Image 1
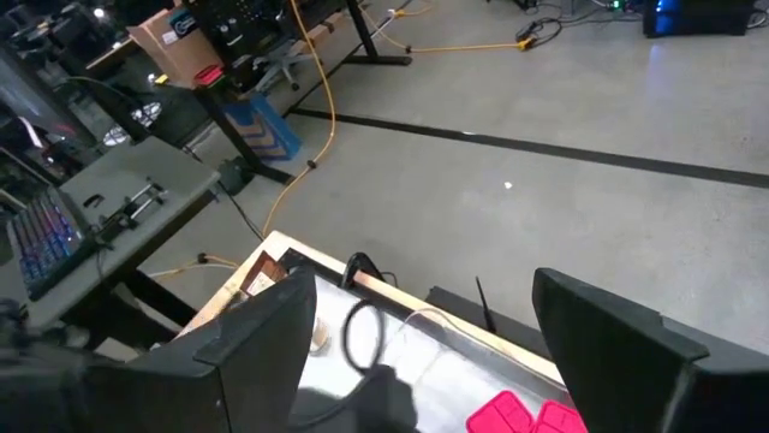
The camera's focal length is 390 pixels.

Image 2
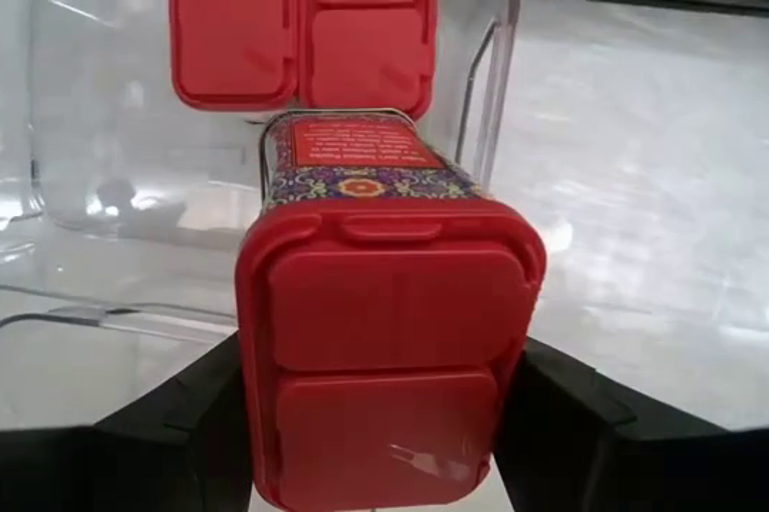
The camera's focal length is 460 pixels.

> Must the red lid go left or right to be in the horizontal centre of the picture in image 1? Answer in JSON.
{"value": "left"}
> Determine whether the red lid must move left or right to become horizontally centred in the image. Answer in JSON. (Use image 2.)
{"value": "right"}
